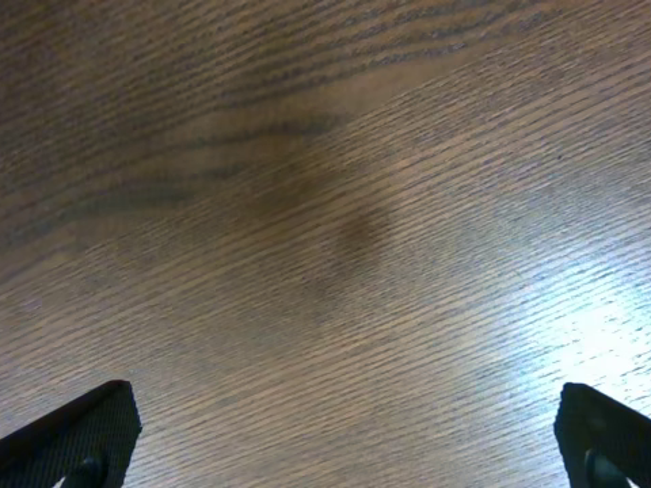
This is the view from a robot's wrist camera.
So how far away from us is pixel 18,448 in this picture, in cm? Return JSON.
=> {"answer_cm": 6.6}
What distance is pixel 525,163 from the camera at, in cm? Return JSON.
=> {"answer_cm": 14.1}
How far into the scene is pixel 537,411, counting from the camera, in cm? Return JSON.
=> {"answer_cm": 15.7}
